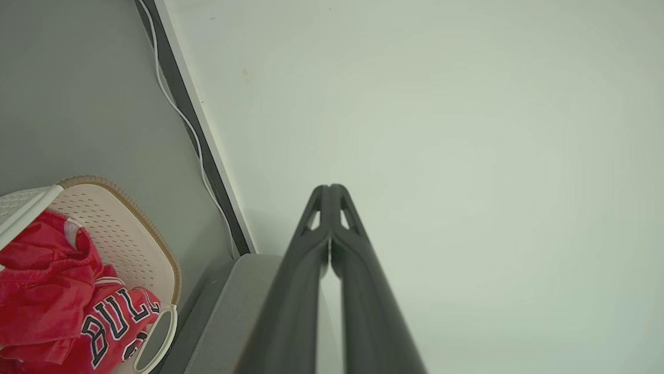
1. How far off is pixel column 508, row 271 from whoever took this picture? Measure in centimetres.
79.0
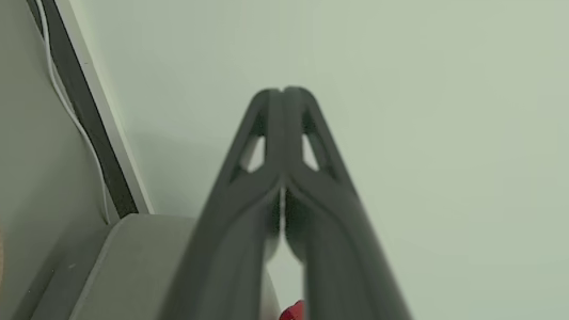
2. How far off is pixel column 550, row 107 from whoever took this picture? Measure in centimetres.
66.7
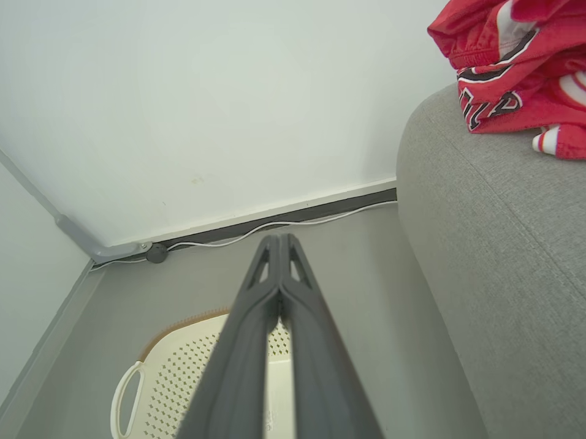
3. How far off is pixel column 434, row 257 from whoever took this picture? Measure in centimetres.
38.5
